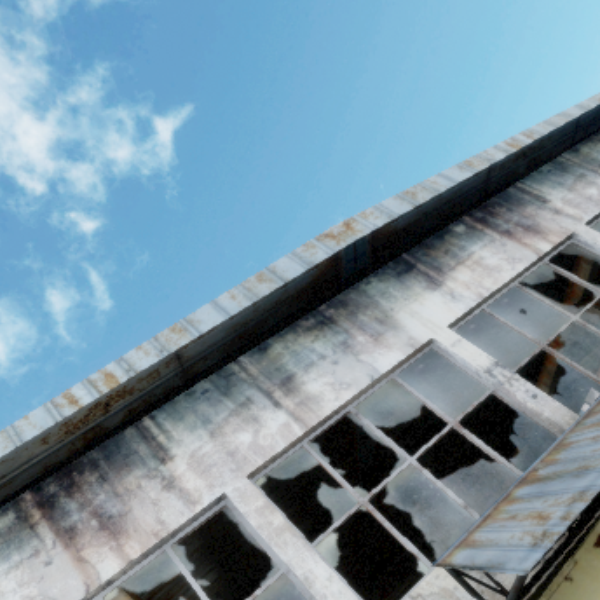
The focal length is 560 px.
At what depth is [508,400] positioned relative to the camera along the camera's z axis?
8072mm

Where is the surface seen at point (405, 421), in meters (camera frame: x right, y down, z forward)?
(2.98, 3.43, 15.06)

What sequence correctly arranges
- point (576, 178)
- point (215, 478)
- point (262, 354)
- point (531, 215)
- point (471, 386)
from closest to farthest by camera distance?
1. point (215, 478)
2. point (262, 354)
3. point (531, 215)
4. point (576, 178)
5. point (471, 386)

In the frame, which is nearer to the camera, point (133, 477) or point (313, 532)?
point (133, 477)

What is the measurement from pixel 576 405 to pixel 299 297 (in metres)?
15.0

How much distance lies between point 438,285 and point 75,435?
6.30 meters

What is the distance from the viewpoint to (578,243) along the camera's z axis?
1065 cm

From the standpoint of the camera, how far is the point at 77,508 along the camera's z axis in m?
7.49

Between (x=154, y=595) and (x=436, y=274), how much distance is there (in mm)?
8533

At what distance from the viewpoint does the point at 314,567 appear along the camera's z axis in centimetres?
643

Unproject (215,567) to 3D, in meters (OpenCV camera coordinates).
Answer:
(-1.87, 6.04, 12.17)

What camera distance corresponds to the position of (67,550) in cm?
706

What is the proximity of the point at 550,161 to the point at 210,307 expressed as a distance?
8771 millimetres

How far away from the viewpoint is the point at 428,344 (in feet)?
29.7

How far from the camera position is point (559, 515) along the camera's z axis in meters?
5.11

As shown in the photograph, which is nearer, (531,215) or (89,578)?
(89,578)

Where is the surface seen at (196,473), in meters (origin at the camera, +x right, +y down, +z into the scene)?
(-1.39, 2.42, 7.65)

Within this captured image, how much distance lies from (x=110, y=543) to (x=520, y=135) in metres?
11.0

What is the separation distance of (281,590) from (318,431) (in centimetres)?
768

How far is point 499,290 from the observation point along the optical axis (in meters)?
9.81

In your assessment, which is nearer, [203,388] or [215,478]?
[215,478]

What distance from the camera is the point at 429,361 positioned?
1415 centimetres

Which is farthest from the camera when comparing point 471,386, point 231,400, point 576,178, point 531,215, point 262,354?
point 471,386
